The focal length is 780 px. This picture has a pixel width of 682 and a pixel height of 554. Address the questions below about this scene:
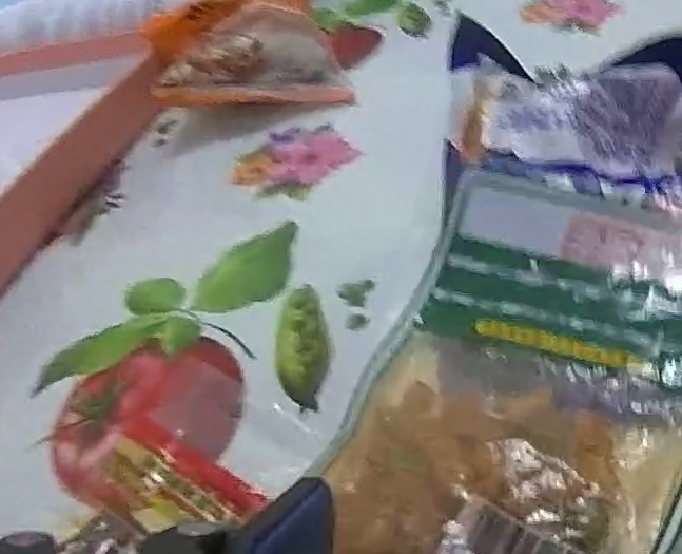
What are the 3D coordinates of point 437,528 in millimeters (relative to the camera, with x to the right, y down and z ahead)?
(18, 50, 150)

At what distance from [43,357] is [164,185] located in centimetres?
10.7

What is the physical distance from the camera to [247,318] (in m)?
0.264

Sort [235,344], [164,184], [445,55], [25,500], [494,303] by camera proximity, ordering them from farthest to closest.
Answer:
1. [445,55]
2. [164,184]
3. [235,344]
4. [25,500]
5. [494,303]

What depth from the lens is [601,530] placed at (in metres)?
0.141

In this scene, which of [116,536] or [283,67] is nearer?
[116,536]

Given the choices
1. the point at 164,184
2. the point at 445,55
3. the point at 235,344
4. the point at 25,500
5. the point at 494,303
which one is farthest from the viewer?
the point at 445,55

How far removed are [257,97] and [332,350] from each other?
167mm

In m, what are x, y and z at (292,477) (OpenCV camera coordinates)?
(-0.014, 0.054, 0.208)

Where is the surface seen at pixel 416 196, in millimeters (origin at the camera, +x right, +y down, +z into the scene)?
(29, -31, 297)

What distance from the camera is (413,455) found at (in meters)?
0.162

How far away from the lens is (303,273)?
27.6 cm

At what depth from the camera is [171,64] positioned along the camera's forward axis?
401 mm

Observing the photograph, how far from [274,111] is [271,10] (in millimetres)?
52

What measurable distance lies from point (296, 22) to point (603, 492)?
293mm

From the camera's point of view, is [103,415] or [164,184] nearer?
[103,415]

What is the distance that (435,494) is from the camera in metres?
0.155

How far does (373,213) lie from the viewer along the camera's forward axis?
295 millimetres

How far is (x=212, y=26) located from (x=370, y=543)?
30.7 cm

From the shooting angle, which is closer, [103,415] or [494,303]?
[494,303]

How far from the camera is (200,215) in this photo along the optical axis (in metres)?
0.324

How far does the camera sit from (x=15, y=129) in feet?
1.455

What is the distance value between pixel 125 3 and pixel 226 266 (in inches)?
9.13
